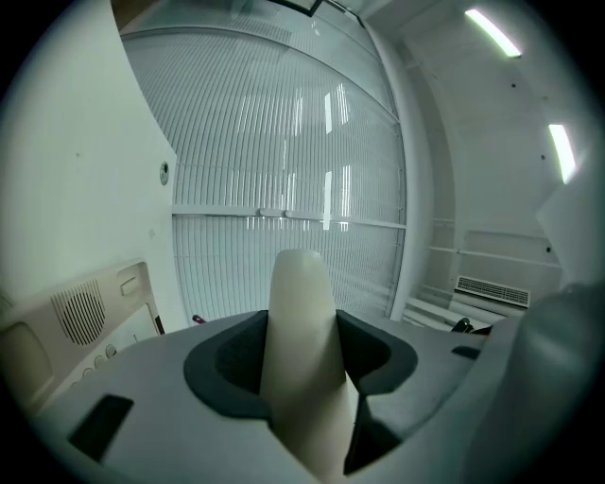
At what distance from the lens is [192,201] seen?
41.6 cm

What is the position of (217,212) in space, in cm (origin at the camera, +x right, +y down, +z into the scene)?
(-29.4, -9.8, 45.2)

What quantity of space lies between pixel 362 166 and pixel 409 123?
1.354 metres

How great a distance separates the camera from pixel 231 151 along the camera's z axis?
1.515 ft

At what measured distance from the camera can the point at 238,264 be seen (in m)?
0.536

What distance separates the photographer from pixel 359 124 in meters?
0.800

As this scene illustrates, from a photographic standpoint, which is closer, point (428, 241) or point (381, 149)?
point (381, 149)

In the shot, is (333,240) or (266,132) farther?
(333,240)

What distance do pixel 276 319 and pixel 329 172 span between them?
0.757m

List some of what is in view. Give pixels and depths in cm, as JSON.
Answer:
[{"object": "cream handset", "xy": [298, 285], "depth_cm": 9.6}]

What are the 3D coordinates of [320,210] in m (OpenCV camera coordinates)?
(0.091, -0.148, 0.692)

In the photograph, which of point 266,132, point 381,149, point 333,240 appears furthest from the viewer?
point 381,149

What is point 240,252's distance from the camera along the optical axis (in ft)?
1.760

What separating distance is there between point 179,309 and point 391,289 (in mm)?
1607

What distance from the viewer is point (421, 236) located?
140.8 centimetres

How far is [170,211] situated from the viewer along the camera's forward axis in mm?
374

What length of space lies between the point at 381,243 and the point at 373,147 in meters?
0.735

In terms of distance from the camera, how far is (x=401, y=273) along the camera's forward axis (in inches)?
48.02
